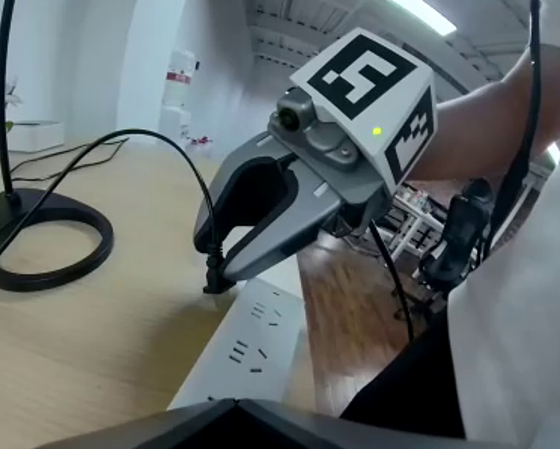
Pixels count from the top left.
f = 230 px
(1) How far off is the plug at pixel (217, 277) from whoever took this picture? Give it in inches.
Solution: 6.4 in.
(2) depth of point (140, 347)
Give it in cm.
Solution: 12.4 cm.
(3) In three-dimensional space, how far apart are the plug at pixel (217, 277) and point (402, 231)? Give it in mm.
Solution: 3078 mm.
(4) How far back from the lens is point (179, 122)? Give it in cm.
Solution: 161.9 cm.
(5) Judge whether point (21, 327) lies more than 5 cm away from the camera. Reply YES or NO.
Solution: YES.
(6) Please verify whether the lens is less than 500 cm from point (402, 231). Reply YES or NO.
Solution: YES.
